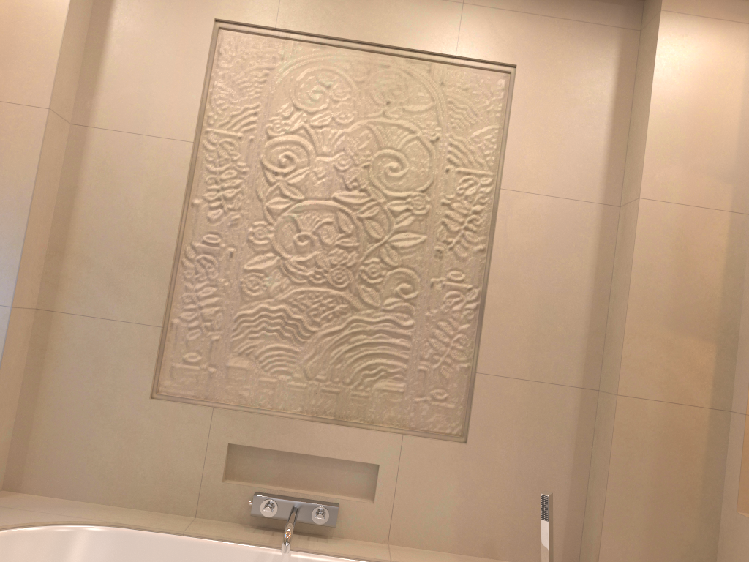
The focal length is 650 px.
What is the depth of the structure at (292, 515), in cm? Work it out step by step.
Opposite edges: (251, 513), (335, 525)
Physical size ≈ 26.6 cm
Size in pixels = √((335 − 251)² + (525 − 513)²) = 85 px
Distance = focal length × physical size ÷ size in pixels = 650 × 26.6 ÷ 85 = 203.4 cm
